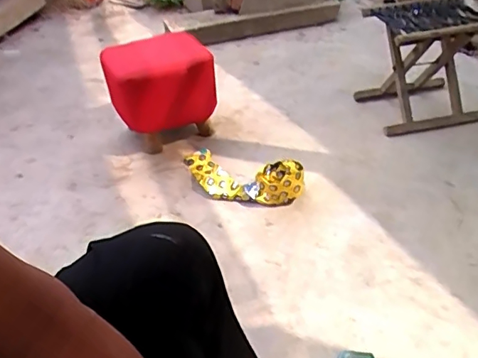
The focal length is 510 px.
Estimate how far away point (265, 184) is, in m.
1.261
